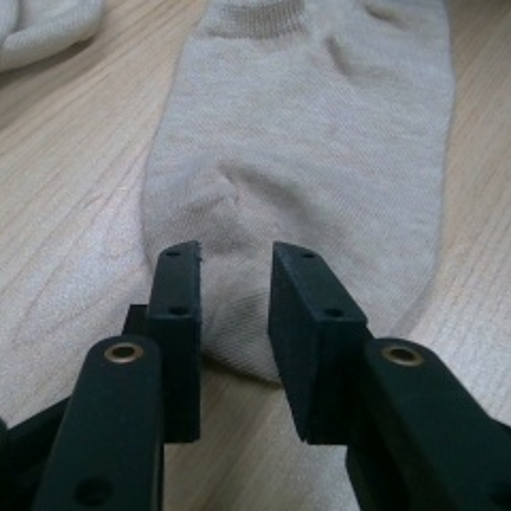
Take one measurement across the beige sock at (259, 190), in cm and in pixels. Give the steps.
Actual size ≈ 8.3 cm
Edges: (145, 190), (441, 190)
Size in pixels = 441 − 145 = 296 px
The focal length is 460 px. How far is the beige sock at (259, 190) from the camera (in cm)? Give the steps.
Distance from the camera = focal length × actual size ÷ size in pixels = 460 × 8.3 ÷ 296 = 12.9 cm
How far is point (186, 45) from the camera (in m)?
0.155
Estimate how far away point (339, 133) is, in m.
0.135
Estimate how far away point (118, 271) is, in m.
0.119
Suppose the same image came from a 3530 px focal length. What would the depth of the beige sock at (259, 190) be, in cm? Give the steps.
Distance from the camera = focal length × actual size ÷ size in pixels = 3530 × 8.3 ÷ 296 = 99.0 cm
